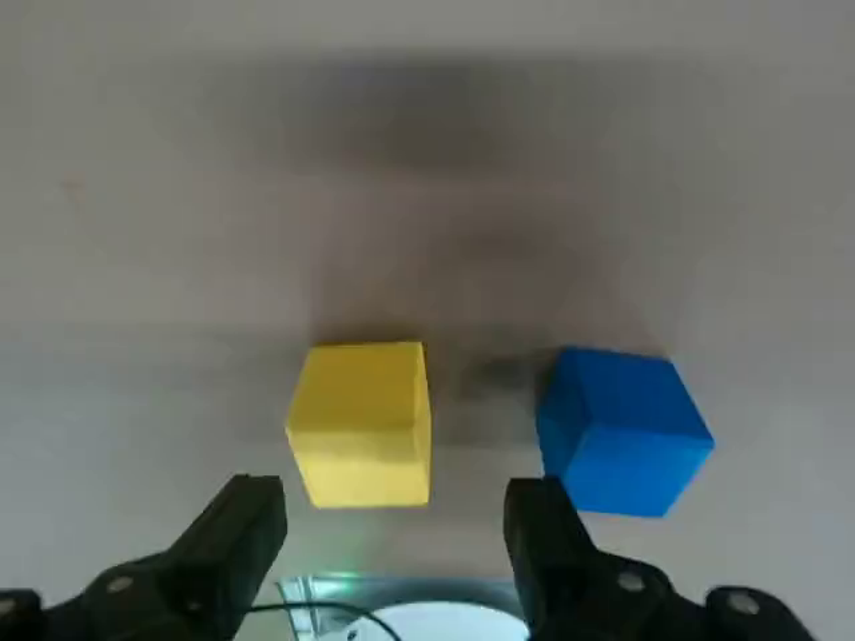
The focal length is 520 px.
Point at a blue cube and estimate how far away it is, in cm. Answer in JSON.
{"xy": [624, 437], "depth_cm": 18.3}
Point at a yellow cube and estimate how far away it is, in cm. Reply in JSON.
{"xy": [357, 428], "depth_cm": 18.2}
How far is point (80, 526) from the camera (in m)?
0.305
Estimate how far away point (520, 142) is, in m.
0.172
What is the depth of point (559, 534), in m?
0.108
